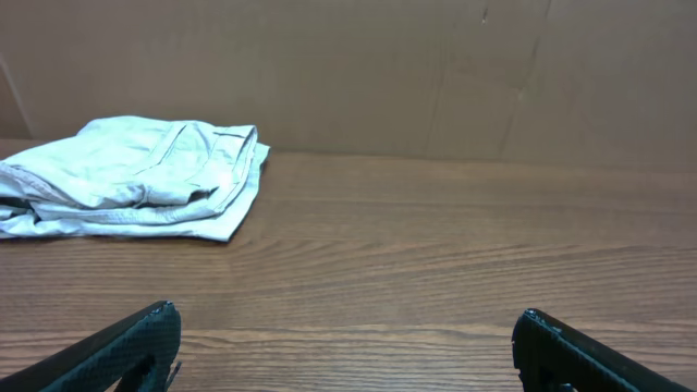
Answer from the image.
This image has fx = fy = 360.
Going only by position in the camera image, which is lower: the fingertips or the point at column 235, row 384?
the point at column 235, row 384

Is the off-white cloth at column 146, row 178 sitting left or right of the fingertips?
left

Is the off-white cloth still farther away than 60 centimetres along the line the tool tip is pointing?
no

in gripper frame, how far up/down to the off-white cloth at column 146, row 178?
down 8.8 centimetres

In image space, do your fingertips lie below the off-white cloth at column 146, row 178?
yes

